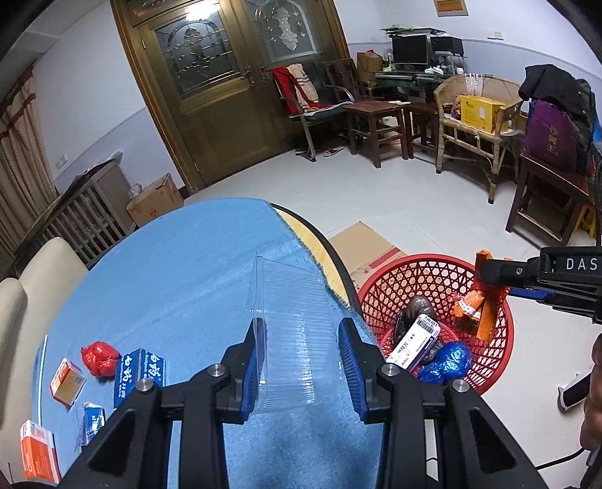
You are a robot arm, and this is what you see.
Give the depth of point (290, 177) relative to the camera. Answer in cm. 208.4
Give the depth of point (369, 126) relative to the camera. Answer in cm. 162.1
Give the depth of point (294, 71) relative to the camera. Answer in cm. 200.8
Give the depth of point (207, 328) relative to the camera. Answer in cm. 29.2
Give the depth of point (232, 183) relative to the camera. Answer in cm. 237.1
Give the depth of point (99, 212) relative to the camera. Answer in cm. 152.6
